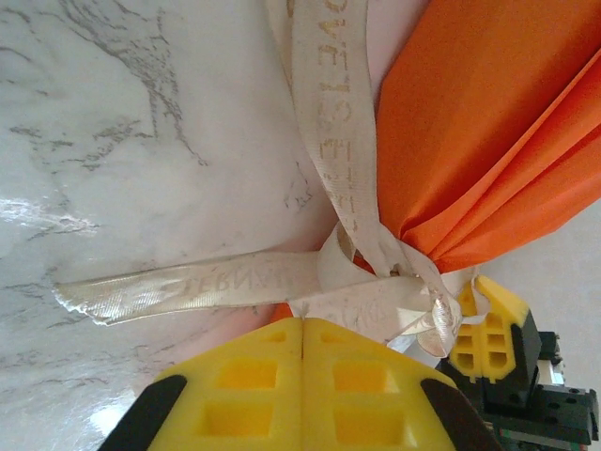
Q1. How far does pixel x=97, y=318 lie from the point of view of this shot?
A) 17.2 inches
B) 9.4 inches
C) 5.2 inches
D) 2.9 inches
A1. C) 5.2 inches

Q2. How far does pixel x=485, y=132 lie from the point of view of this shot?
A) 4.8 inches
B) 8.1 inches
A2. A) 4.8 inches

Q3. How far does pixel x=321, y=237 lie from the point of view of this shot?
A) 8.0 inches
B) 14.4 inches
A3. A) 8.0 inches

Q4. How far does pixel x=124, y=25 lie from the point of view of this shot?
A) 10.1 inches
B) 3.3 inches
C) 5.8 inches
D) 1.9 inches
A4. B) 3.3 inches

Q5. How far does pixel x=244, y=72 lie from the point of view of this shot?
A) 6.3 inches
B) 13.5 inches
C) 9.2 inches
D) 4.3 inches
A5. D) 4.3 inches

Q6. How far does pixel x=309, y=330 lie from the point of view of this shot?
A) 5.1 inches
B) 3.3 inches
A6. B) 3.3 inches

